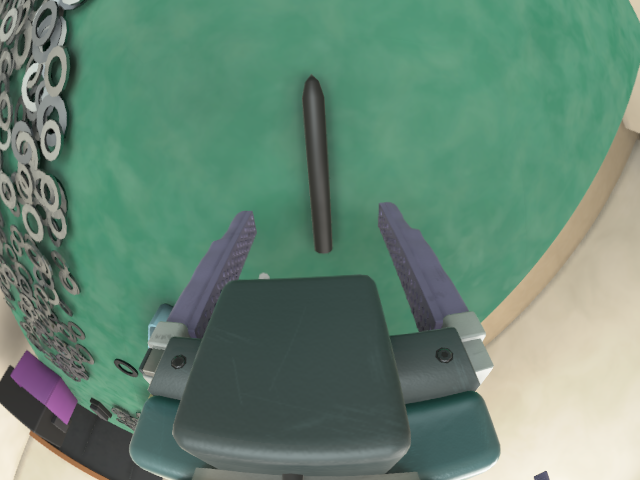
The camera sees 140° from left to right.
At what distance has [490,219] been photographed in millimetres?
225

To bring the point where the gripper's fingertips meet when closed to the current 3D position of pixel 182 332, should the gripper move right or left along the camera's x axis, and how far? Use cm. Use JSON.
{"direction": "left", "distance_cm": 4.4}

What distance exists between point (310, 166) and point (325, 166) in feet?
0.036

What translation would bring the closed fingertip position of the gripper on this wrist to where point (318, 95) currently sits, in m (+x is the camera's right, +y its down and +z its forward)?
(0.002, -0.084, -0.008)

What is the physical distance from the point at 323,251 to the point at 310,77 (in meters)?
0.139

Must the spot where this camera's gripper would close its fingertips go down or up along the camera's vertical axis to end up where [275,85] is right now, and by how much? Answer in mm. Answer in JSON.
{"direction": "up", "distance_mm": 99}

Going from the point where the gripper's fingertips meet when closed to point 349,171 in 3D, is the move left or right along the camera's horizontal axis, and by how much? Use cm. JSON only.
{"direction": "right", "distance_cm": 2.6}

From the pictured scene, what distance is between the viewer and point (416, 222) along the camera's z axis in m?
0.227

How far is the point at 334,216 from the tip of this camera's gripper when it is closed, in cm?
5.8

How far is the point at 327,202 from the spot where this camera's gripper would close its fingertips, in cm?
3.8

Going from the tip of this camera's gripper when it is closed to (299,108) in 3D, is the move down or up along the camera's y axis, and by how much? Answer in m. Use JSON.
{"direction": "up", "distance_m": 0.083}

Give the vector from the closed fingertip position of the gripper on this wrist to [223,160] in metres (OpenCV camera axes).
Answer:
(-0.076, -0.050, 0.028)

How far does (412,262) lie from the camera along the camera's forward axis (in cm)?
10.6

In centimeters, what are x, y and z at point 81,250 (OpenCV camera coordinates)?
(-31.0, 1.4, 24.0)

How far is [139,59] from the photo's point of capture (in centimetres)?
14.5

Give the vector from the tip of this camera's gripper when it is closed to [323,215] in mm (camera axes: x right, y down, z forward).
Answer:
(5, -5, 37)

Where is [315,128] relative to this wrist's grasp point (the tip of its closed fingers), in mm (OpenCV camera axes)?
(-1, -63, 3)

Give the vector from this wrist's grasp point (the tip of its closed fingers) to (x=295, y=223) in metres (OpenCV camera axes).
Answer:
(-0.019, 0.000, 0.058)

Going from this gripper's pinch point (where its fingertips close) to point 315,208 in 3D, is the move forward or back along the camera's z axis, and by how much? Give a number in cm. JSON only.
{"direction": "forward", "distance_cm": 3.5}

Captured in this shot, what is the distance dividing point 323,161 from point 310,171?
0.041 ft
